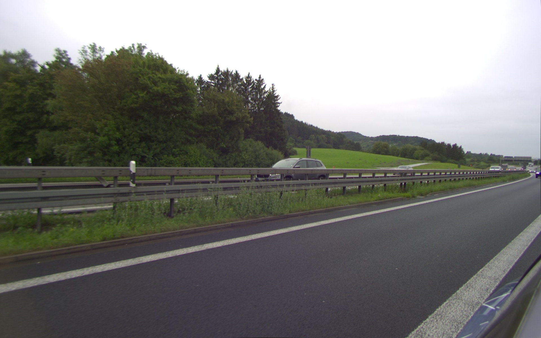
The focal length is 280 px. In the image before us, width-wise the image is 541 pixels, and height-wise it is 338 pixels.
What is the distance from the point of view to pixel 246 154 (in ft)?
92.9

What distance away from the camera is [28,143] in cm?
3034

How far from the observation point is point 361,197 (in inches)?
450

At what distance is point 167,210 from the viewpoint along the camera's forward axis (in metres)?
7.58

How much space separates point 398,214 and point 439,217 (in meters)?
1.13

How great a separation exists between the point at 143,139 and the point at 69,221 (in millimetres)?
19559

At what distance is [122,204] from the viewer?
7.42 m

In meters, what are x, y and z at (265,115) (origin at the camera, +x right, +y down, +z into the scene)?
(-0.27, -9.92, 57.91)

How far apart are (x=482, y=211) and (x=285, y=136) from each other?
173 ft

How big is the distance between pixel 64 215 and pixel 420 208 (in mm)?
10629

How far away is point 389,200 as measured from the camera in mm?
12524

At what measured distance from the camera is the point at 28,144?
30.2 meters

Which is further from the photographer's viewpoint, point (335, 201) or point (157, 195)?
point (335, 201)

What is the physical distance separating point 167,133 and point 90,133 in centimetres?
566

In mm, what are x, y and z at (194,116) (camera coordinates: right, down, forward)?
(-6623, -4379, 25739)

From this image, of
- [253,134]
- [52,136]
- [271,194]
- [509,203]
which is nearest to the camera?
[271,194]

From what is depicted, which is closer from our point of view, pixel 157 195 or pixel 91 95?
pixel 157 195

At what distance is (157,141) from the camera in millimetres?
23631

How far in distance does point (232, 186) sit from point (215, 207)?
36.3 inches

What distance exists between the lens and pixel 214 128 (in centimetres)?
2693

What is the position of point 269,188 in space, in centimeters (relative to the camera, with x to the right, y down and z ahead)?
(9, 68, 876)

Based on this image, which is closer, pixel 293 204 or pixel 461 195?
pixel 293 204

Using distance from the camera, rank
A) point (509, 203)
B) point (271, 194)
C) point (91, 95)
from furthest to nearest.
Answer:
1. point (91, 95)
2. point (509, 203)
3. point (271, 194)
